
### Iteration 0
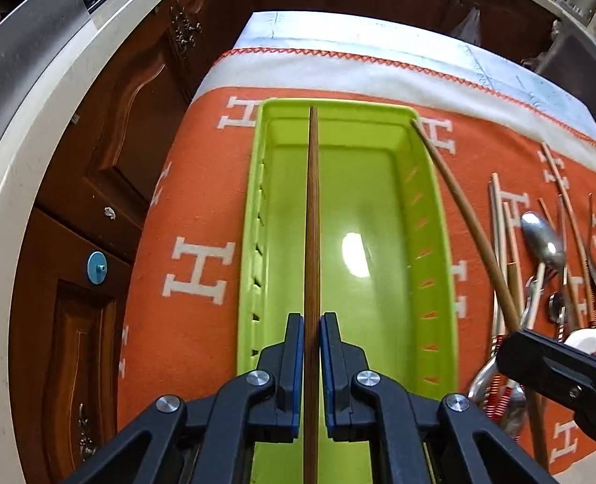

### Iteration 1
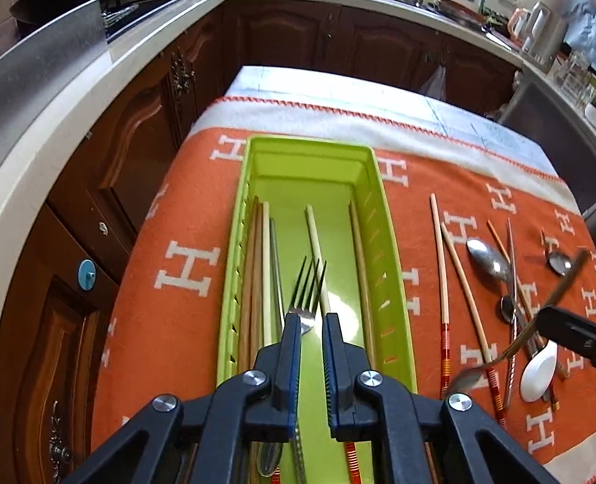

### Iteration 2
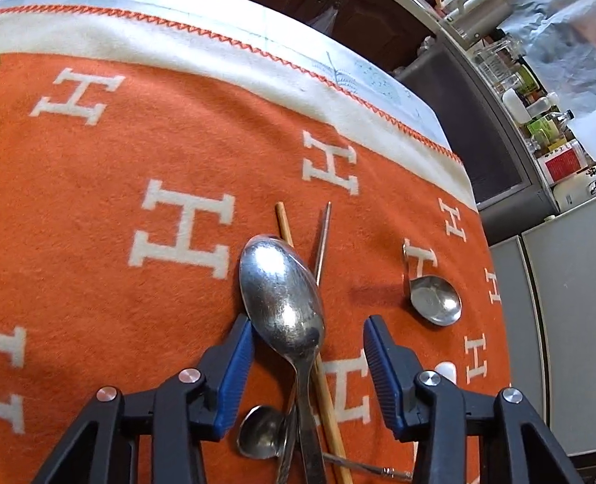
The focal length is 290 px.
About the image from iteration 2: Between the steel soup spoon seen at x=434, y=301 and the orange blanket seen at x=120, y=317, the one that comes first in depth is the orange blanket.
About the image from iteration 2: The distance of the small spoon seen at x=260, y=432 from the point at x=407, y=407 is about 69 mm.
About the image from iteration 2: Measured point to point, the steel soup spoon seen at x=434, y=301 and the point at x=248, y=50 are 257 mm apart.
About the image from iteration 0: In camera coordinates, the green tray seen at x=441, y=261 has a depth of 155 mm.
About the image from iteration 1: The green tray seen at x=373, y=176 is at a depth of 251 mm.
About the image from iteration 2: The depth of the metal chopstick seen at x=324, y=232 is 169 mm.
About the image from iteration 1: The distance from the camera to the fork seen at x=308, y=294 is 225 mm.
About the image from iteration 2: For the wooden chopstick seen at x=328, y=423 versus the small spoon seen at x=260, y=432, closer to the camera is the small spoon.
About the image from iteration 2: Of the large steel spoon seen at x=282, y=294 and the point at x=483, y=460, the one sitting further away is the large steel spoon seen at x=282, y=294.
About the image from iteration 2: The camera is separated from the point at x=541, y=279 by 466 mm.
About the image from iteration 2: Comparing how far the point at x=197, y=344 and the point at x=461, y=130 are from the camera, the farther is the point at x=461, y=130.
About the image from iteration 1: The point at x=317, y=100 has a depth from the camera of 391 mm.
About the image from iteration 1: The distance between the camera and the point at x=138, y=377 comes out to 174 mm.
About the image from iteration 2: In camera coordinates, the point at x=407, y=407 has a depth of 67 mm.
